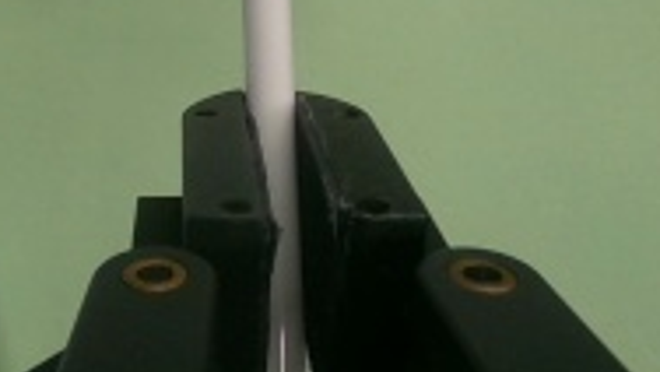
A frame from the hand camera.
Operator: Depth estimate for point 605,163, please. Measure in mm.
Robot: It's about 286 millimetres away.
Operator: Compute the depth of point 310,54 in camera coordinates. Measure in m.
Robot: The camera is 0.232 metres from point 310,54.
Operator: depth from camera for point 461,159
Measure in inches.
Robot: 9.9 inches, roughly.
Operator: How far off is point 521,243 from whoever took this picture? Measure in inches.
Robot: Maybe 10.0 inches.
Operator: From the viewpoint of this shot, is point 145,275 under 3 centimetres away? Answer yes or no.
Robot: No
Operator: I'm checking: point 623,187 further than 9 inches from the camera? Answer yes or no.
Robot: Yes
